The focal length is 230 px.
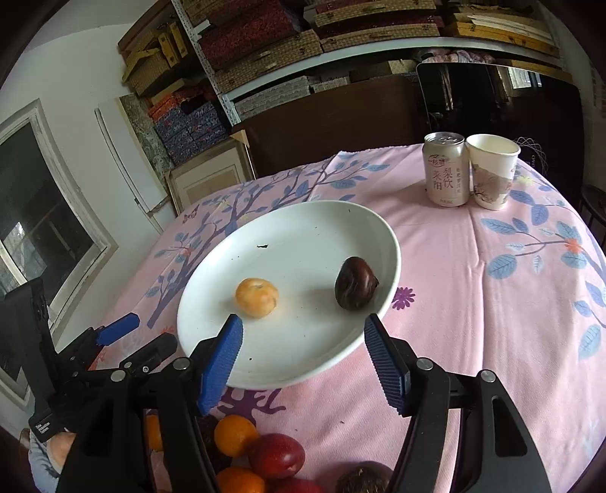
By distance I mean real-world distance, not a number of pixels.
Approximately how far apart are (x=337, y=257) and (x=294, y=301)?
0.070 meters

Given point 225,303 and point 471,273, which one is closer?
point 471,273

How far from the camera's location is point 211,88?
1.028m

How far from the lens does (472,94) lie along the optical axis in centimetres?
56.1

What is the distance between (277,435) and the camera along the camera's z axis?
125 millimetres

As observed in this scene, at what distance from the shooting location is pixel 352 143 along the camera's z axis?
3.120 ft

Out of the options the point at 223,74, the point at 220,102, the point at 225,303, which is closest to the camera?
the point at 225,303

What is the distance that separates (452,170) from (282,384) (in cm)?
28.3

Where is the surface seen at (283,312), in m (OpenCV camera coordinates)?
(-0.022, 0.055, 0.234)

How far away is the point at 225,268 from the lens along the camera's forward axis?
31.7cm

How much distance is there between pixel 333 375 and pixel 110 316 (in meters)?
0.475

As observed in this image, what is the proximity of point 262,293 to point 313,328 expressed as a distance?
2.34 inches

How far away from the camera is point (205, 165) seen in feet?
3.786

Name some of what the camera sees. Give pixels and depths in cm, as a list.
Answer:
- white plate [303,353]: 18.9 cm
- drink can [446,175]: 23.3 cm
- yellow-orange fruit [256,297]: 22.0 cm
- red fruit [277,455]: 10.9 cm
- paper cup [492,176]: 19.4 cm
- dark purple fruit [356,283]: 18.9 cm

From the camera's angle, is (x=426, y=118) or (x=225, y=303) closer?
(x=225, y=303)

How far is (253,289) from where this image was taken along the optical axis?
0.223m

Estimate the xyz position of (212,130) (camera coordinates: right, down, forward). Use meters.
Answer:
(-0.539, -0.747, 1.136)

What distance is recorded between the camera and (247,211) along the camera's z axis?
1.491ft
